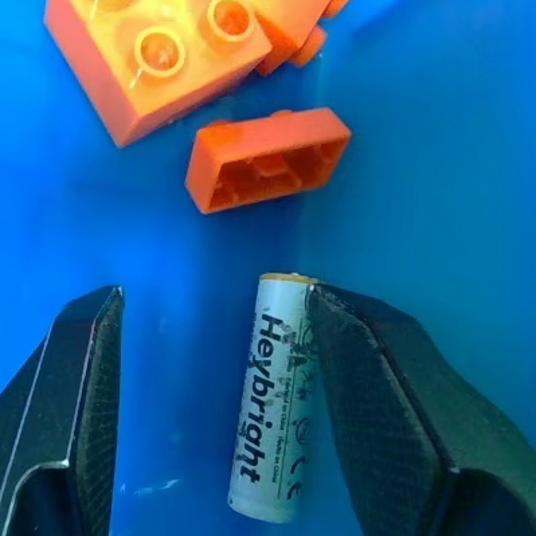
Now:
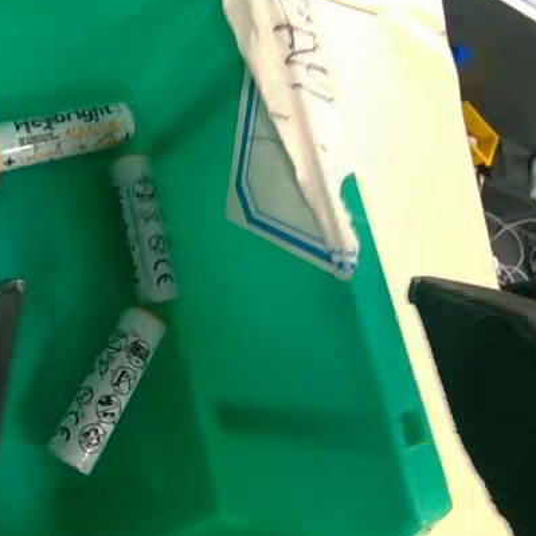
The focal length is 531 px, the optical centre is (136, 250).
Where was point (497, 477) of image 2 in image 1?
on the gripper
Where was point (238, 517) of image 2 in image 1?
out of view
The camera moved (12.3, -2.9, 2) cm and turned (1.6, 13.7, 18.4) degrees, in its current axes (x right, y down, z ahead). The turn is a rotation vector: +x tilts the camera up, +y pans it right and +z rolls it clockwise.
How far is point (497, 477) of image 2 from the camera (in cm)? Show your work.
In image 1: it moves with the camera, so can't triangulate
Estimated depth ≈ 7.5 cm
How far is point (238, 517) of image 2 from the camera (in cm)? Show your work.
In image 1: out of view, so can't triangulate
Estimated depth ≈ 19.0 cm
